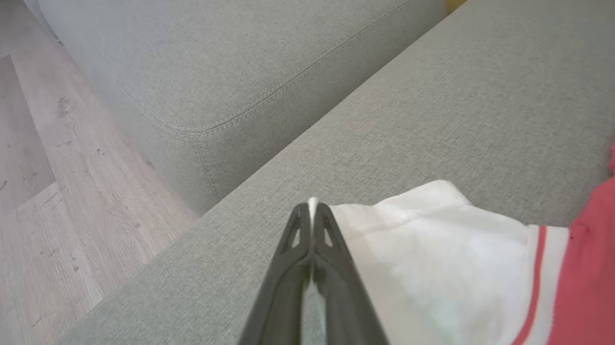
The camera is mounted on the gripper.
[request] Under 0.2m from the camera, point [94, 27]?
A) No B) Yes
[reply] A) No
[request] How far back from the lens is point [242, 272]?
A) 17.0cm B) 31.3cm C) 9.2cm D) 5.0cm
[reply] A) 17.0cm
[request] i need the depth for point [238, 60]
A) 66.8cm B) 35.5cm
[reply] B) 35.5cm
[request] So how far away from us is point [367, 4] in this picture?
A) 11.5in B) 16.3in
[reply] B) 16.3in
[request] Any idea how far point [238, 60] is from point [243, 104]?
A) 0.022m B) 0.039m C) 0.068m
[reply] C) 0.068m
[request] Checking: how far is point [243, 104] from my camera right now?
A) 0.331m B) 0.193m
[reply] A) 0.331m
